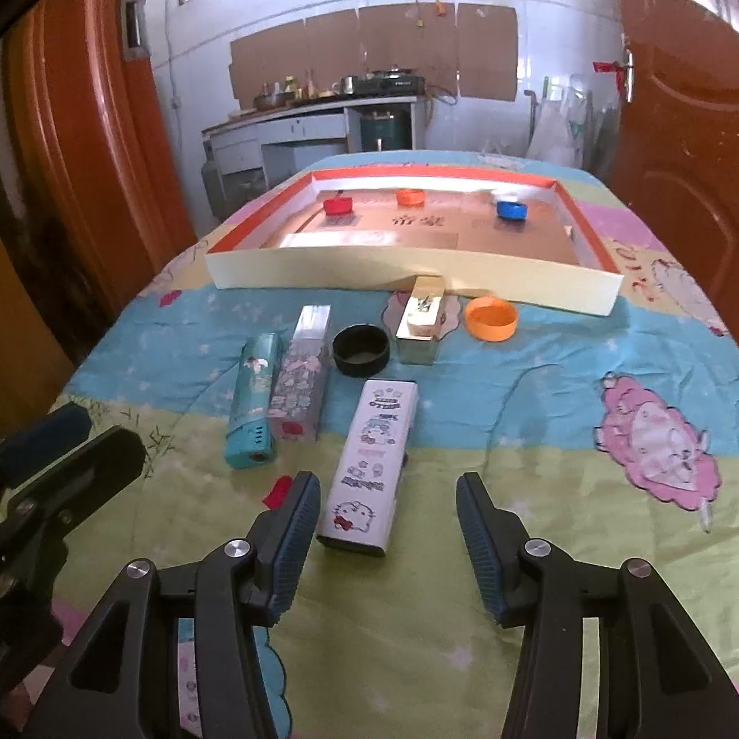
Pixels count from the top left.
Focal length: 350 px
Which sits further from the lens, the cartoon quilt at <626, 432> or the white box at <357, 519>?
cartoon quilt
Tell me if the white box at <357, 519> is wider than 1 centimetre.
Yep.
